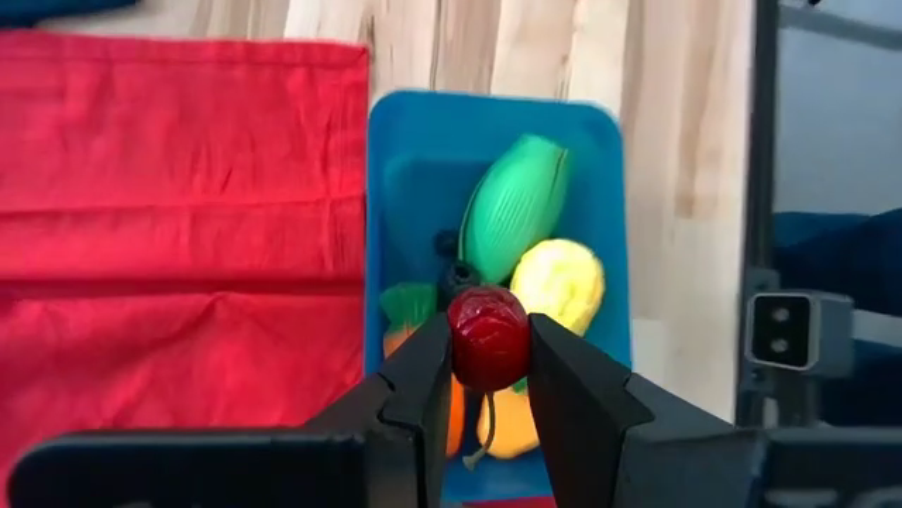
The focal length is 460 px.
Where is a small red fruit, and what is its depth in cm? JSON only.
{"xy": [486, 315], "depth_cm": 9.9}
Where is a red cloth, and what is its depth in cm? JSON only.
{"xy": [183, 146], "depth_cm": 26.3}
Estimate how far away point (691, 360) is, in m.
0.291
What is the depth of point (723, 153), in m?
0.310
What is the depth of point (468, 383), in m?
0.101
